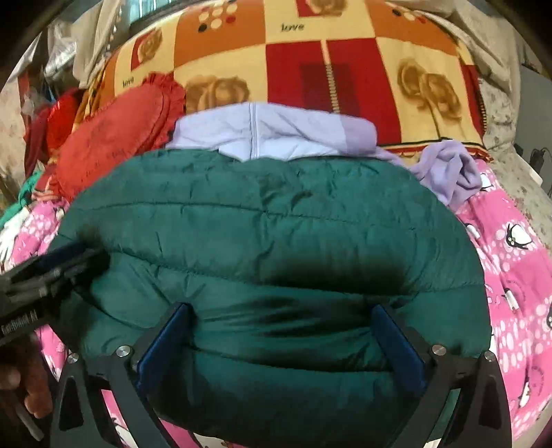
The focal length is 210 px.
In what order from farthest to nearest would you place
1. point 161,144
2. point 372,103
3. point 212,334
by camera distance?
point 161,144, point 372,103, point 212,334

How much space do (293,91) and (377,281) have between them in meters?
0.430

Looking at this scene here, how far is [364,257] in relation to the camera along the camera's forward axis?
0.109 metres

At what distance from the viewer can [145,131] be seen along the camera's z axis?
0.367m

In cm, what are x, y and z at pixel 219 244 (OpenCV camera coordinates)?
(-3.2, 0.0, 11.3)

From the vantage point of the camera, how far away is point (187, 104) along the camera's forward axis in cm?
40.0

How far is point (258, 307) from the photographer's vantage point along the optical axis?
98 millimetres

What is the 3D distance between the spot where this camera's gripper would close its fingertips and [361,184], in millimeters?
118

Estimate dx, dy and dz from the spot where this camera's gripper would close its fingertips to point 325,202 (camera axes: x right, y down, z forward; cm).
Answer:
(3.1, -6.4, 0.9)

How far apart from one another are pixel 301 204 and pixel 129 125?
48.9cm

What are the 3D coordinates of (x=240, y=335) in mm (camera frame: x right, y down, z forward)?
(-18, 43, 94)

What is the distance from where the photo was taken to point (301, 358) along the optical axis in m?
0.086

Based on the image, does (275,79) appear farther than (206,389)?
Yes

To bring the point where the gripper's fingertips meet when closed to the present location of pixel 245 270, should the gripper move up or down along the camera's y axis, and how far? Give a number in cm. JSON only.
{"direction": "up", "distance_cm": 2.3}

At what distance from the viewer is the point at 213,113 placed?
0.368 meters

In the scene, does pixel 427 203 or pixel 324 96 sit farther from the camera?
pixel 324 96

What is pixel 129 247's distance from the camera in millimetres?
119

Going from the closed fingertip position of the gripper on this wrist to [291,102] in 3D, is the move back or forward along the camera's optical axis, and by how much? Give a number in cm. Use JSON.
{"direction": "forward", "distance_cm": 24.3}

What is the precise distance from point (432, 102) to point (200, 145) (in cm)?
52.4

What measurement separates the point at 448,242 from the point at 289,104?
1.315 feet

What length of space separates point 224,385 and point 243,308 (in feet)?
0.128

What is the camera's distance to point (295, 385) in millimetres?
76

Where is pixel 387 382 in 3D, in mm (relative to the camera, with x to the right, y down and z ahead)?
(50, 63, 72)

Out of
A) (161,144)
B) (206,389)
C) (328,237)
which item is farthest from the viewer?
(161,144)

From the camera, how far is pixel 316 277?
107 mm

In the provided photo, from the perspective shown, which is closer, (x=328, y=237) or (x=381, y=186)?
(x=328, y=237)

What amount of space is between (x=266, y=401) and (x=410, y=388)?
0.060 m
